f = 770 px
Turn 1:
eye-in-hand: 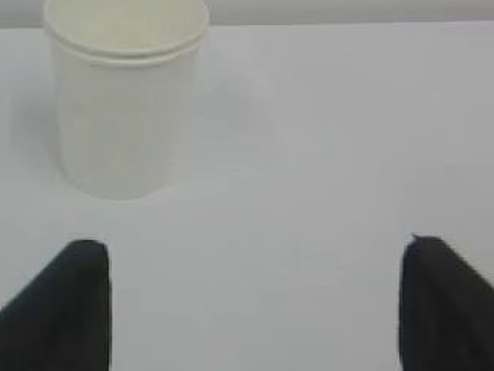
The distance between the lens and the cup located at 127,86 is 31.3 cm.
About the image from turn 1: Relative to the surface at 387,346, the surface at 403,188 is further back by 8.1 cm.
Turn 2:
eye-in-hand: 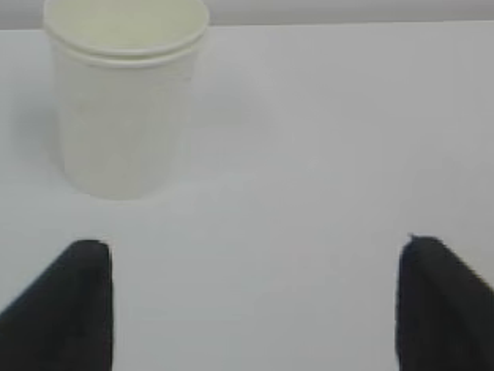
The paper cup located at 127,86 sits 31.3 cm from the camera.
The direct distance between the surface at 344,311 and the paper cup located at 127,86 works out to 12.8 cm.
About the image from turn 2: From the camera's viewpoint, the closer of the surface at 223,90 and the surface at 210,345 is the surface at 210,345.
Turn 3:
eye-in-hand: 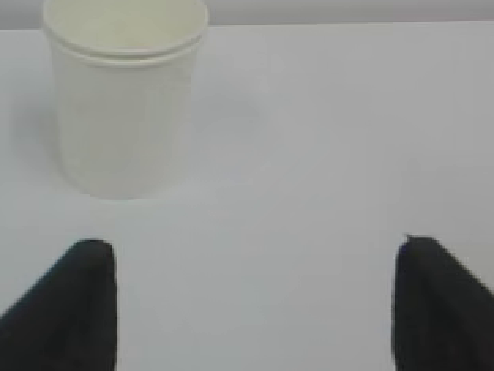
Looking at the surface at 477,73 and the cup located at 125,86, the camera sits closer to the cup located at 125,86.
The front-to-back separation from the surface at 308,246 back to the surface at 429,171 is 5.5 cm.
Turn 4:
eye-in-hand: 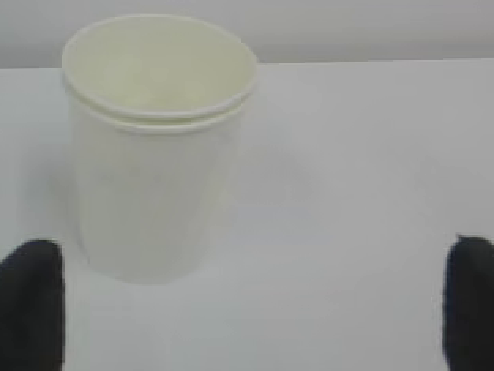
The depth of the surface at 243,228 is 33.9 cm.
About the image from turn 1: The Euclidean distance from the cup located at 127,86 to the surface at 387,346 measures 14.6 cm.
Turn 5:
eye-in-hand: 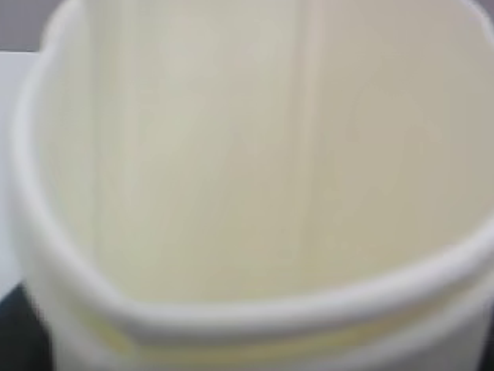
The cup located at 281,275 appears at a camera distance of 14.2 cm.
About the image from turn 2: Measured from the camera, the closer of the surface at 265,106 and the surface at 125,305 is the surface at 125,305.
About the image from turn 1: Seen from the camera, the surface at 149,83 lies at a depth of 31.6 cm.
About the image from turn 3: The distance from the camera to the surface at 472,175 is 41.1 cm.
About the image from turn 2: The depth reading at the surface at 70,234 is 34.2 cm.
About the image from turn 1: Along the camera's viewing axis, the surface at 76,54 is 30.6 cm out.
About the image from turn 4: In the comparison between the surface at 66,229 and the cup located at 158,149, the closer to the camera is the cup located at 158,149.
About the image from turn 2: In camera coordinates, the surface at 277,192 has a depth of 38.2 cm.
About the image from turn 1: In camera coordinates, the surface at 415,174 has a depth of 40.7 cm.
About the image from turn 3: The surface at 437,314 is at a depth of 9.9 cm.
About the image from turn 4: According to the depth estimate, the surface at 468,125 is 42.8 cm from the camera.
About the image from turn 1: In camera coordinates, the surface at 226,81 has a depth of 45.7 cm.
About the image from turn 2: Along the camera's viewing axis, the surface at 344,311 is 32.6 cm out.
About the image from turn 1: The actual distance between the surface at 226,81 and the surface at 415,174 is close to 12.5 cm.
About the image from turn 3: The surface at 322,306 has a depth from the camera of 32.7 cm.
